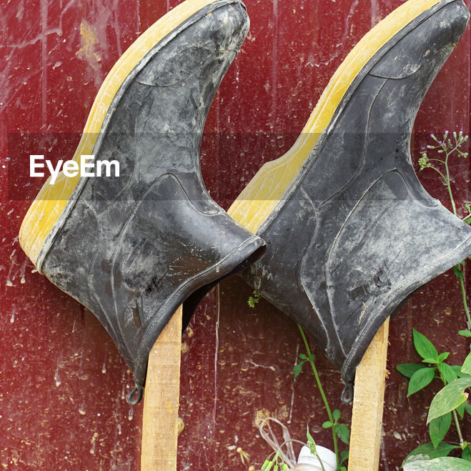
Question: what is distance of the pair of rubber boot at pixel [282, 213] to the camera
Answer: Approximately 25.2 inches.

